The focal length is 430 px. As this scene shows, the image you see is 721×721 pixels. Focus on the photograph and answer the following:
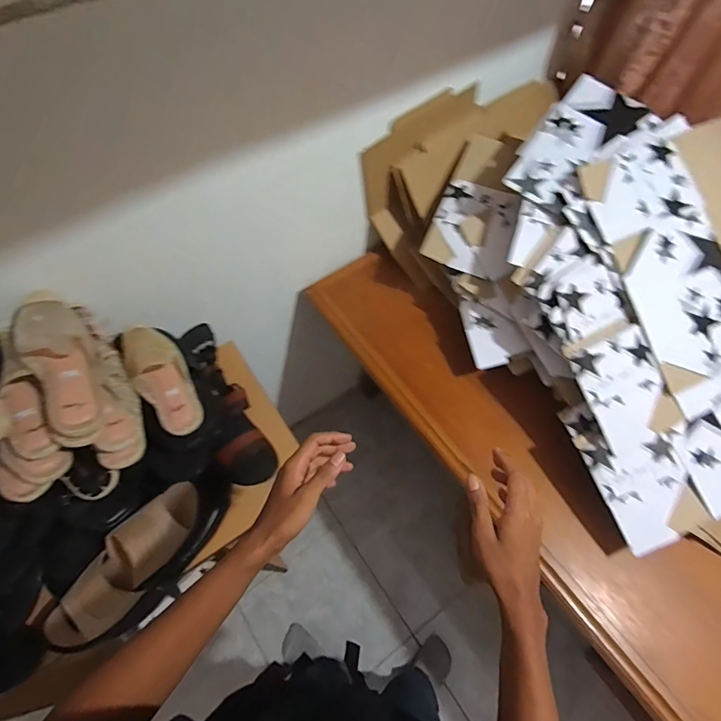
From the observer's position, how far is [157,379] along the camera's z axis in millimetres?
723

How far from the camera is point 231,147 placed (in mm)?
708

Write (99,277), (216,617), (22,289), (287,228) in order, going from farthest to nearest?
(287,228), (99,277), (22,289), (216,617)

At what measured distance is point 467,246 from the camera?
0.877 meters

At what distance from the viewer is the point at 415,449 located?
1539mm

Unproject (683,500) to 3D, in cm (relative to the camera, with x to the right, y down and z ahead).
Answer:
(53.2, 23.0, 70.7)

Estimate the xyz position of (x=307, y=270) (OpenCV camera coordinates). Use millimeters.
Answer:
(-132, -224, 1067)

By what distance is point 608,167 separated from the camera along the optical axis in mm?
750

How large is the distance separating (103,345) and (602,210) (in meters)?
0.850

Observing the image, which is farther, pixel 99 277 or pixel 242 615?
pixel 242 615

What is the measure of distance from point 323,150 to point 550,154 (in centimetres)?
42.4

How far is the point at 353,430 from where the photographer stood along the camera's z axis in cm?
158.0

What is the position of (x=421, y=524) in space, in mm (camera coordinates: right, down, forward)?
(211, 563, 1475)

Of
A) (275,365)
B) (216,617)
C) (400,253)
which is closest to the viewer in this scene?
(216,617)

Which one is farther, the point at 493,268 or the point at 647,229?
the point at 493,268

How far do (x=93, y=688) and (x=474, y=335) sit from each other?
754mm

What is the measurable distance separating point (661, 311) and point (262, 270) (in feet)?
2.635

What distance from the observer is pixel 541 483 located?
82.7cm

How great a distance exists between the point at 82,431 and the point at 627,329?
0.860 metres

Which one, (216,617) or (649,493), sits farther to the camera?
(649,493)

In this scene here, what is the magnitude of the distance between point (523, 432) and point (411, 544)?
2.626 ft

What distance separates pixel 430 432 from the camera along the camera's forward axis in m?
0.895

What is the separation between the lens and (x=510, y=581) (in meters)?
0.416
